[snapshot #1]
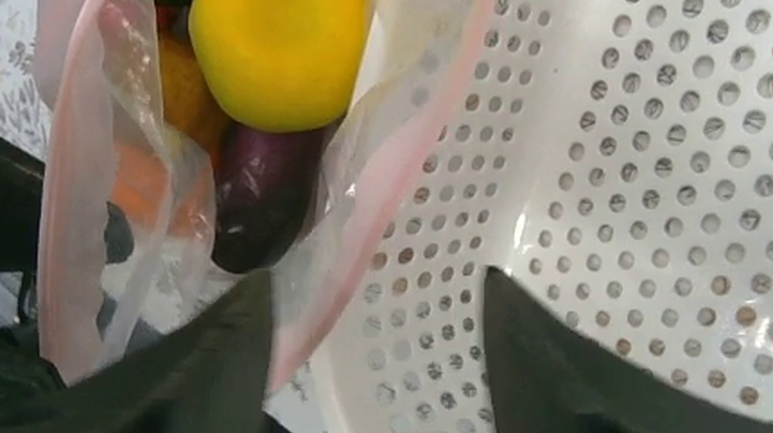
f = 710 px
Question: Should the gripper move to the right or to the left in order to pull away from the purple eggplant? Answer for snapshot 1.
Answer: Right.

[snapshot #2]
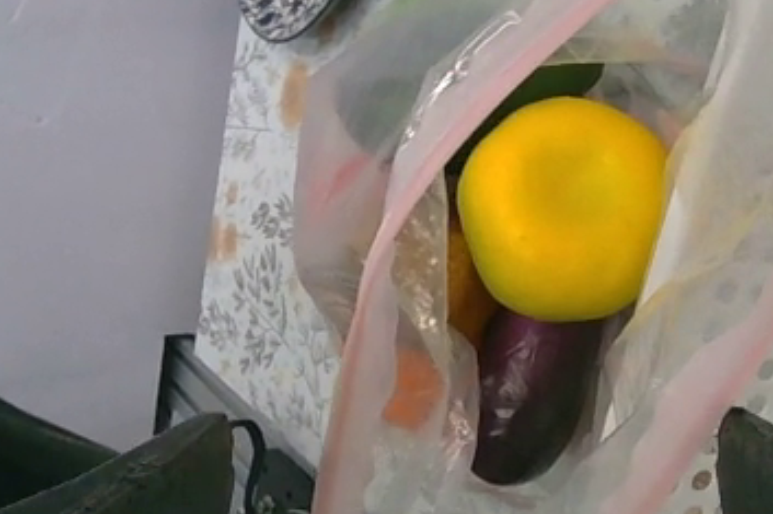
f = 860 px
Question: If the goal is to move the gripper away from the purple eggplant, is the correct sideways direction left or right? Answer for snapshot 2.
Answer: Left.

